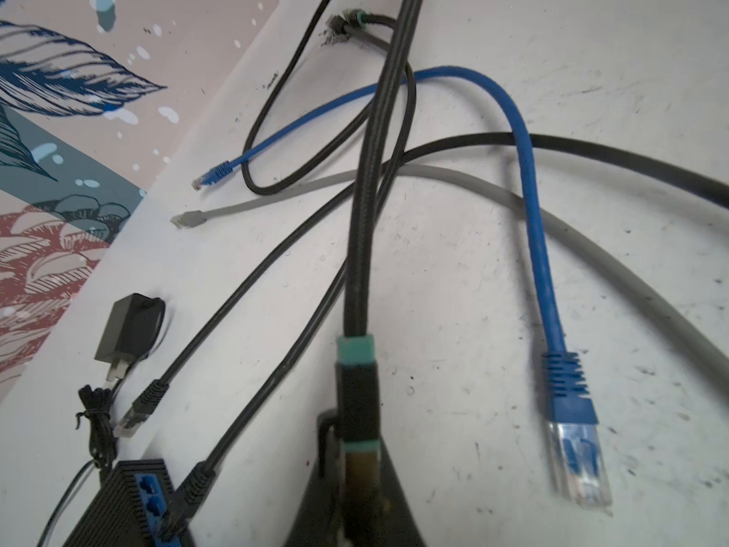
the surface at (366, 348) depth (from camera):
7.1 cm.
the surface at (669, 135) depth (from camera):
13.8 cm.
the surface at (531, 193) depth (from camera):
13.8 cm.
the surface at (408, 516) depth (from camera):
6.5 cm.
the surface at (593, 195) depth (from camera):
14.3 cm.
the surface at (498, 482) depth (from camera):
11.7 cm.
